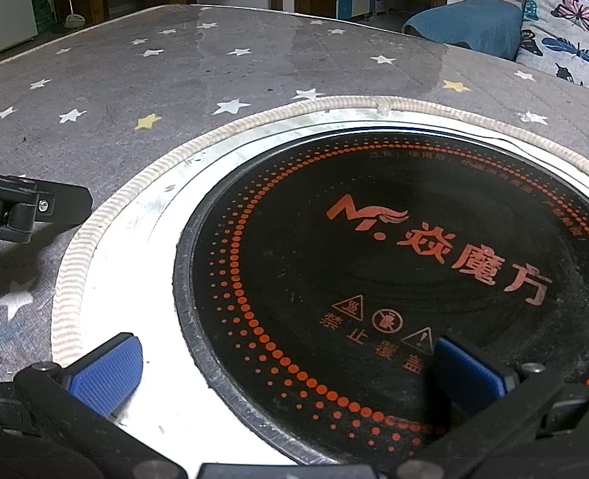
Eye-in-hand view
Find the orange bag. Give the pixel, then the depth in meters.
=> Not in view.
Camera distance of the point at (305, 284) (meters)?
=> Approximately 0.189 m.
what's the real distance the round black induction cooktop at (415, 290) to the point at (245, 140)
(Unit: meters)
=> Approximately 0.151 m.
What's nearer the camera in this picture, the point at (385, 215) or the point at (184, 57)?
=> The point at (385, 215).
